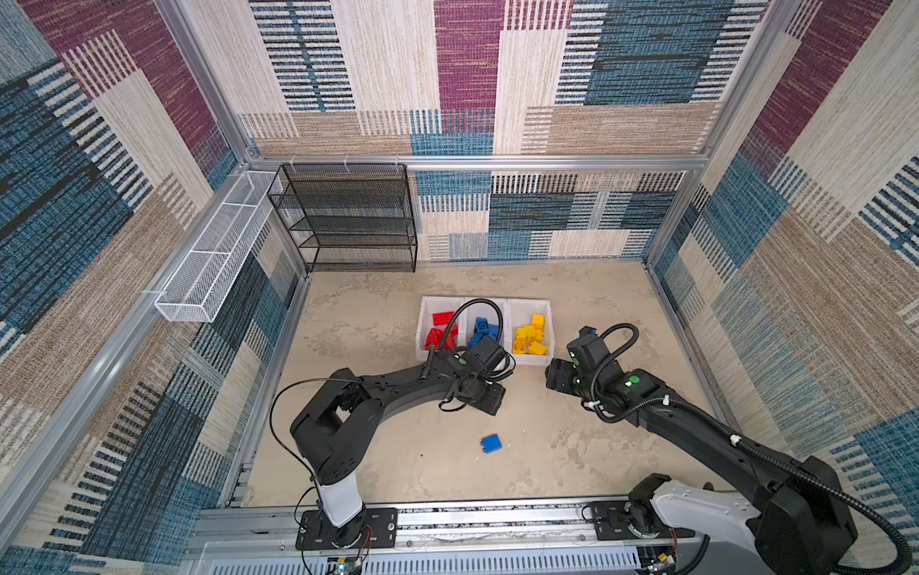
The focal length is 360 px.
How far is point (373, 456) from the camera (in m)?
0.850
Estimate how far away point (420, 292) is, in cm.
115.8
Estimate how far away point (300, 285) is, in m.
1.234
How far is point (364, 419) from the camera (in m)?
0.456
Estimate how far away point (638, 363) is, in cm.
98.9
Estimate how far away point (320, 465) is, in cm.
45.8
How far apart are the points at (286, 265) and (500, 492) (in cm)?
92.6
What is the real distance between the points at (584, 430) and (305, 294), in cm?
91.6
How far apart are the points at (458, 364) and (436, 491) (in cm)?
34.0
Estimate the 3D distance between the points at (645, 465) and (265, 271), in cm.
110.4
